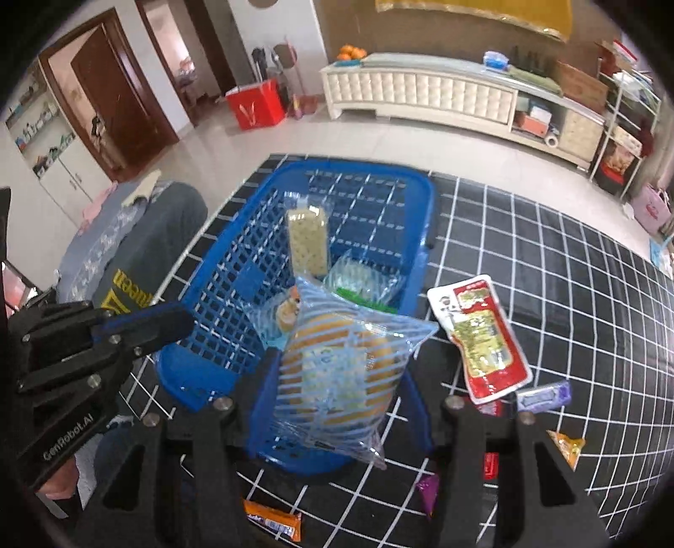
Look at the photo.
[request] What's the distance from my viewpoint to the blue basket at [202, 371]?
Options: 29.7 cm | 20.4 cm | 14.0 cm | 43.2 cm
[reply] 20.4 cm
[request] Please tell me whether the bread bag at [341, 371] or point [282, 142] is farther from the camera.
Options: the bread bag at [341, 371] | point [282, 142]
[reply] point [282, 142]
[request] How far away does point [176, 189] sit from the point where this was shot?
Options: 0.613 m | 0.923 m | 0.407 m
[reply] 0.613 m
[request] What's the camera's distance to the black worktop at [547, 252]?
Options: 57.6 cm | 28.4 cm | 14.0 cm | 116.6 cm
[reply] 28.4 cm
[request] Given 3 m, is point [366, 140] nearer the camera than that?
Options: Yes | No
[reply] Yes
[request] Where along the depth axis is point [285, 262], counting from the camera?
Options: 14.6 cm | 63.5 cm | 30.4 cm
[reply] 30.4 cm
